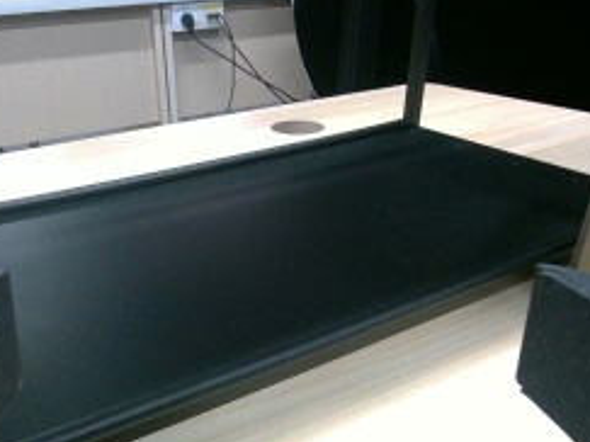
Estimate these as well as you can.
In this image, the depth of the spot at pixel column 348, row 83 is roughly 1.44 meters.
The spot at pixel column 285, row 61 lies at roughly 1.76 meters from the camera.
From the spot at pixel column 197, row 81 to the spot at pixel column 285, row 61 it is 0.31 meters.
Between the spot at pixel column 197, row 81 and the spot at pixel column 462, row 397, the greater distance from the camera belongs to the spot at pixel column 197, row 81.
